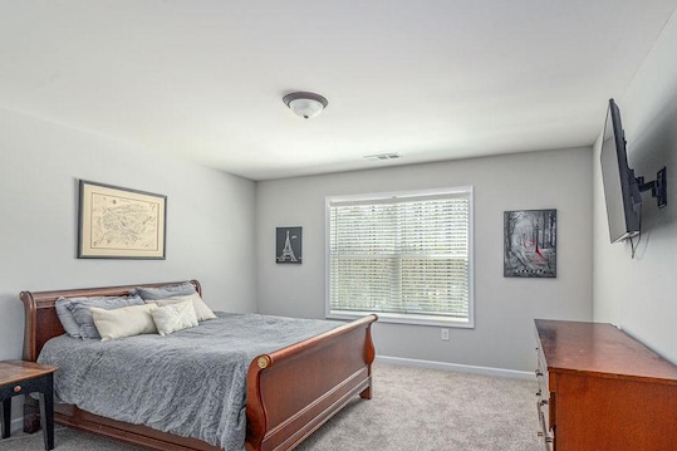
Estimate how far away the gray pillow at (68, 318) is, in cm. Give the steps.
Edges: (59, 297), (74, 338)
True size ≈ 34.7 cm
Size in the image = √((74 - 59)² + (338 - 297)²) = 44 px
Focal length ≈ 380 px
Distance from the camera = focal length × true size / size in the image = 380 × 34.7 / 44 = 299.7 cm
